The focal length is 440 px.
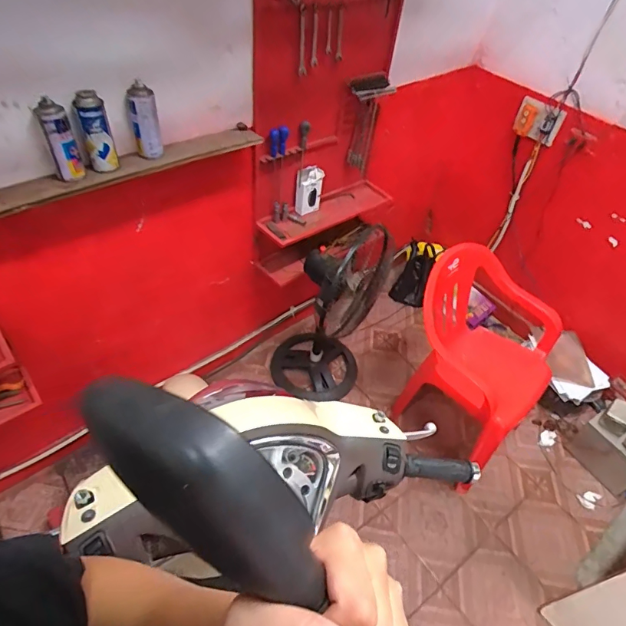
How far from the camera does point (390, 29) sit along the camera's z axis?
4.427ft

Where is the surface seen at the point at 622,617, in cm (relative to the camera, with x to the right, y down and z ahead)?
(80.4, 79.2, 114.2)

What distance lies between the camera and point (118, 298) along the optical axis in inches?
53.96

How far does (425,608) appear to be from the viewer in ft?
4.660

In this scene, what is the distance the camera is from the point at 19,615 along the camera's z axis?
28.9 cm

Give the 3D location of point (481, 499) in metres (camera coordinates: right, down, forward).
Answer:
(0.629, 0.695, 1.643)

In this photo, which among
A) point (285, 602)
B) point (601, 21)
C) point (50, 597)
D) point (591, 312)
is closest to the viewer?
point (285, 602)

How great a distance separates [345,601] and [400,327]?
1957 millimetres

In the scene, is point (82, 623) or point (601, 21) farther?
point (601, 21)

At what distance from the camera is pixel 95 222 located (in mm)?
1154

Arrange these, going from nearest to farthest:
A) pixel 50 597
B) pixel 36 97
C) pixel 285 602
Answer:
pixel 285 602 < pixel 50 597 < pixel 36 97

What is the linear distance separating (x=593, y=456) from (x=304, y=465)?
61.05 inches

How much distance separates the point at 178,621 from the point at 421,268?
203.9 centimetres

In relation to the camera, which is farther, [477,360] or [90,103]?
[477,360]

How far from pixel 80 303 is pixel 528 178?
173.9cm

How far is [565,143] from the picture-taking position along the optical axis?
164.7 centimetres

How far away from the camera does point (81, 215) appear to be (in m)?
1.109

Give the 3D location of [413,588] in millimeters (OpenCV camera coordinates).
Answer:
(331, 909, 1453)

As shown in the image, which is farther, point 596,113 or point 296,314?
point 296,314

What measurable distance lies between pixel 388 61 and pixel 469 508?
158.4 centimetres

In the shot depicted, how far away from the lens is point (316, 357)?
1863mm

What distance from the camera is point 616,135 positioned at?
4.945 ft

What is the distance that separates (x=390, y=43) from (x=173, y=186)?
0.817m
